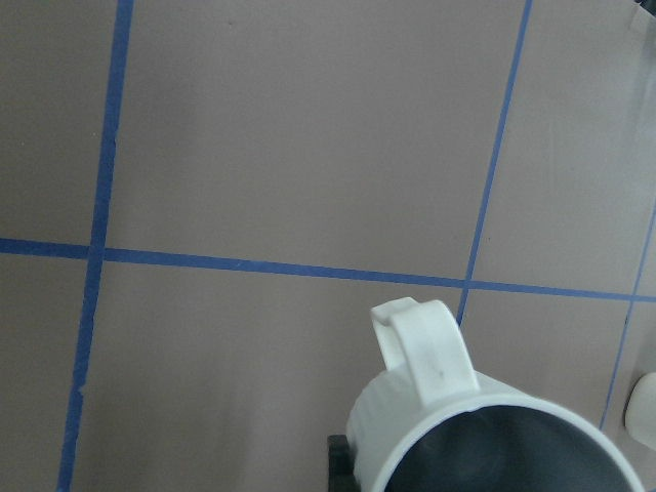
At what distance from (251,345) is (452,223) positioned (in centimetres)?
25.6

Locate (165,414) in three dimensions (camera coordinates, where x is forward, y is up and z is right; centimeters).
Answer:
(38.9, -13.5, -13.3)

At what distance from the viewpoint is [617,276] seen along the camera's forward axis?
73.5cm

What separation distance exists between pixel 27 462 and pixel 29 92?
258 millimetres

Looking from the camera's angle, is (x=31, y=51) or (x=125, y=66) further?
(x=125, y=66)

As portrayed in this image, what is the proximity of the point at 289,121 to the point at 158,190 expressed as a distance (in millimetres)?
122

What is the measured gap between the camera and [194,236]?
37.6cm

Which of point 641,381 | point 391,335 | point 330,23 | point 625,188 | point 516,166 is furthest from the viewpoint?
point 641,381

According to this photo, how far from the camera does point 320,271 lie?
445 millimetres

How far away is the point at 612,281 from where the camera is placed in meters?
0.728

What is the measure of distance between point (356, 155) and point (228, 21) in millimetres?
156

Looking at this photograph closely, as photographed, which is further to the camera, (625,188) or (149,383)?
(625,188)

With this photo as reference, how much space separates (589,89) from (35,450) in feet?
2.310

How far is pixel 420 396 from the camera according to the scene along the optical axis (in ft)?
0.537

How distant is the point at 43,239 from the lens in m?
0.322

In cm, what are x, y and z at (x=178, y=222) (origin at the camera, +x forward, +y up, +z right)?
(36.8, 2.0, -11.5)

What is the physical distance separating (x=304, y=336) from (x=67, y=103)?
26.9 centimetres

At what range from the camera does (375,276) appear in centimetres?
48.1

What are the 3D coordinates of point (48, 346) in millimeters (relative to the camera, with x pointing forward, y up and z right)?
(335, -69, -197)

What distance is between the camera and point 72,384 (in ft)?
1.140

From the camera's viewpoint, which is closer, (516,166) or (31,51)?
(31,51)

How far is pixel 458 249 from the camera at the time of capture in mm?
537

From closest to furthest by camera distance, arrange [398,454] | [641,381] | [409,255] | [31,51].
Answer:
[398,454], [31,51], [409,255], [641,381]
